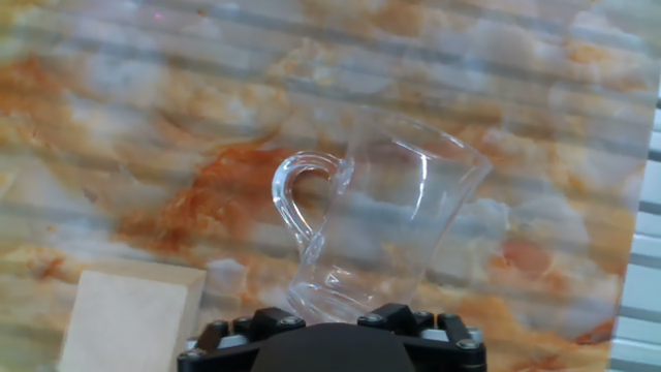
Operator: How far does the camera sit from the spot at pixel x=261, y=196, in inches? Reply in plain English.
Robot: The distance between the lens and the spot at pixel x=261, y=196 is 13.1 in.
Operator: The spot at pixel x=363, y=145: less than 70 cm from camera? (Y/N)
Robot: Y.
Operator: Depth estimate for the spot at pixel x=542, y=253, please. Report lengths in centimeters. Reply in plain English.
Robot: Measured from the camera, the spot at pixel x=542, y=253 is 34.9 cm away.
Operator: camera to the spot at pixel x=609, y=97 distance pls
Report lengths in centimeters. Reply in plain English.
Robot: In camera coordinates, the spot at pixel x=609, y=97 has a depth of 35.8 cm.
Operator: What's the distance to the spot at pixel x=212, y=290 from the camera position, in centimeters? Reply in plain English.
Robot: The camera sees the spot at pixel x=212, y=290 at a depth of 32.6 cm.
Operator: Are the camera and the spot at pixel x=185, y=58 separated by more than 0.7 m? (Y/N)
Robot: N.
